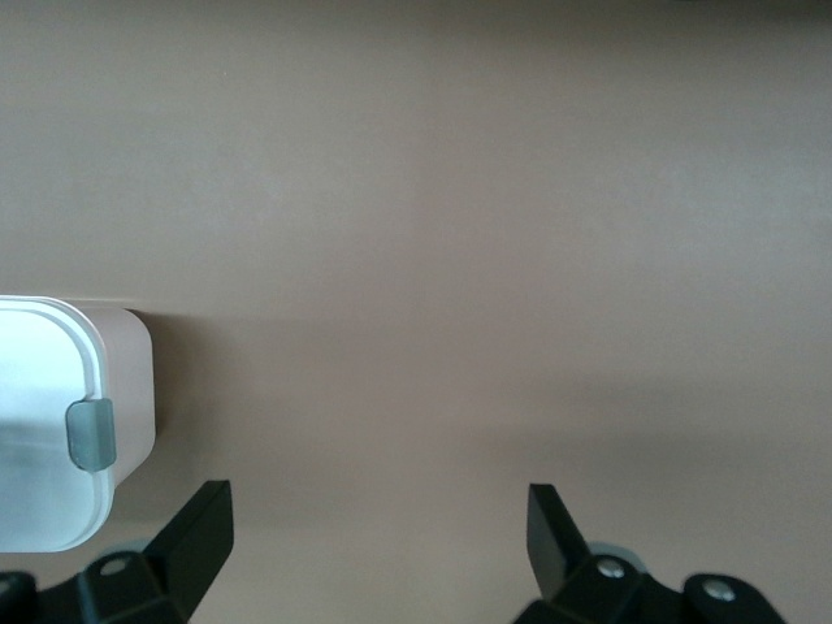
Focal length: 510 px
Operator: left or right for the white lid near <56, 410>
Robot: For the white lid near <56, 410>, it's left.
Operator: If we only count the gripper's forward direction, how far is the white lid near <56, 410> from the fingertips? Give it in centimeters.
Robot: Looks like 28.1 cm.
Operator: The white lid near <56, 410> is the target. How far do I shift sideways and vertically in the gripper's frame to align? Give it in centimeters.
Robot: Go 31.2 cm left and 5.9 cm down.
